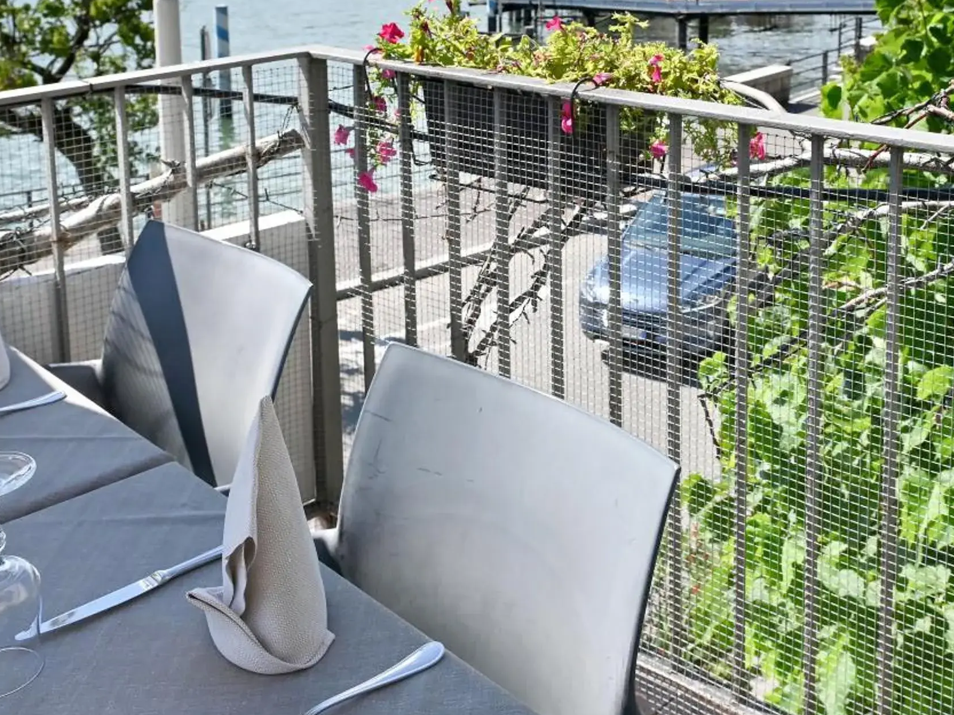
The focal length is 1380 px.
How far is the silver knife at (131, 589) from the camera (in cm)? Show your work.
Edge pixels: (18, 640), (221, 552)
True size across the line of sight ≈ 22.7 cm
Size in pixels = √((221 - 18)² + (640 - 552)²) = 221 px
Depth = focal length × true size / size in pixels = 1380 × 22.7 / 221 = 141.7 cm
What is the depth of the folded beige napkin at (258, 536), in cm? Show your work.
Edge pixels: (261, 397), (319, 660)
True size across the line of sight ≈ 25.4 cm
Size in pixels = √((319 - 261)² + (660 - 397)²) = 269 px
Depth = focal length × true size / size in pixels = 1380 × 25.4 / 269 = 130.3 cm
